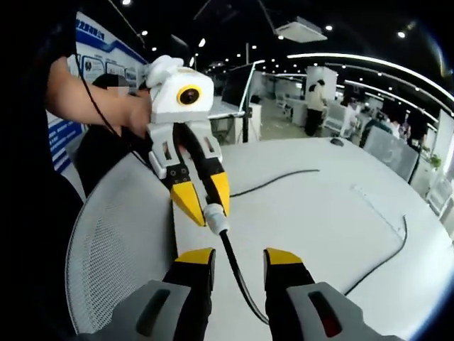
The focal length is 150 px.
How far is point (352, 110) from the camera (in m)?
2.162
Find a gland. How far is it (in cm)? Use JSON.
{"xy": [214, 217], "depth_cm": 13.4}
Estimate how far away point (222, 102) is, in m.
0.803
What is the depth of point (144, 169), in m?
0.333
